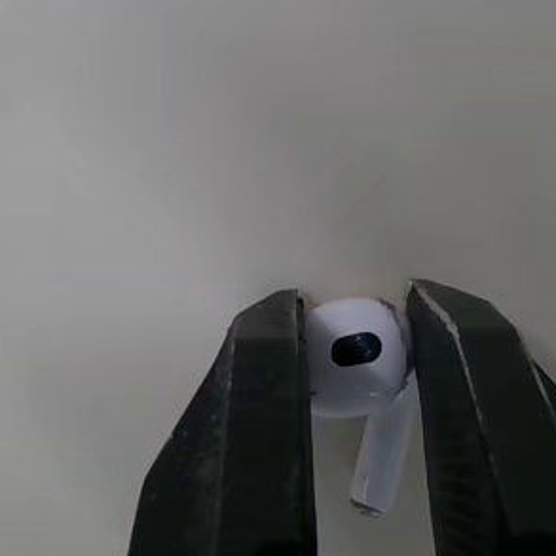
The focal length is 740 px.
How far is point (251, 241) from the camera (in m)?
0.103
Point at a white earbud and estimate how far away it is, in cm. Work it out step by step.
Pixel: (355, 336)
Endpoints: (355, 298), (373, 516)
Span in pixels = sqrt((373 - 355)^2 + (516 - 298)^2) = 219 px
Actual span ≈ 3.0 cm
Distance = focal length * actual span / span in pixels = 740 * 3.0 / 219 = 10.1 cm
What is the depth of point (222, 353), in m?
0.080
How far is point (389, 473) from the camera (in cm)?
10.0
